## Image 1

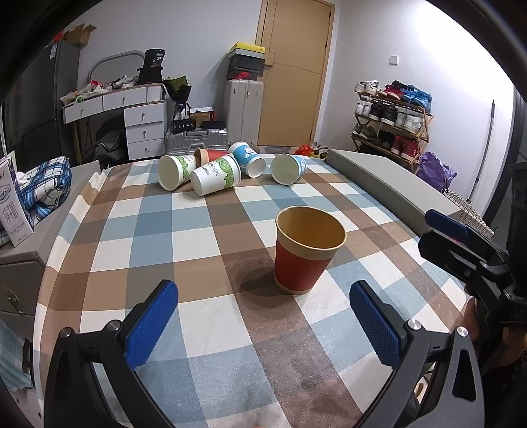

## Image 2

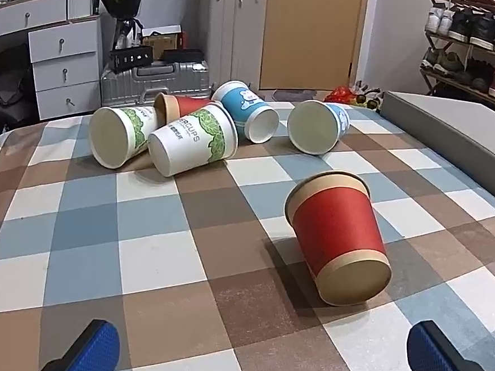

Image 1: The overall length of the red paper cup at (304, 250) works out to 94 millimetres.
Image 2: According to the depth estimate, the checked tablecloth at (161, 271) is 251 millimetres from the camera.
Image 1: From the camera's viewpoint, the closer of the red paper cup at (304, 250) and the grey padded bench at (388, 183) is the red paper cup.
